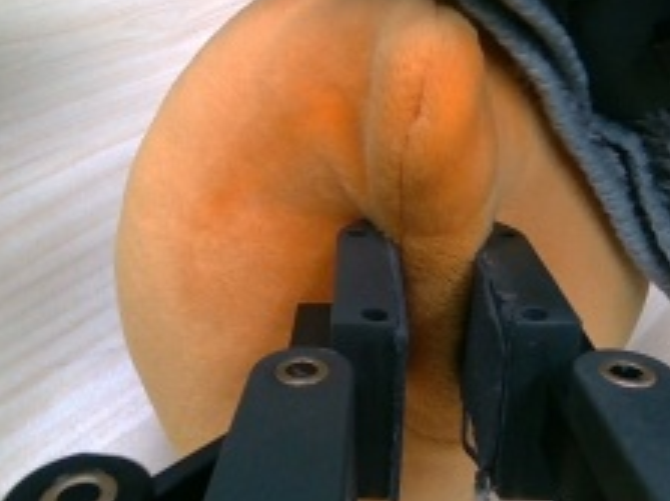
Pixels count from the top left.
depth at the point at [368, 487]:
83 mm.
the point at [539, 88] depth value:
106 mm.
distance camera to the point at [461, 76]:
84 mm.
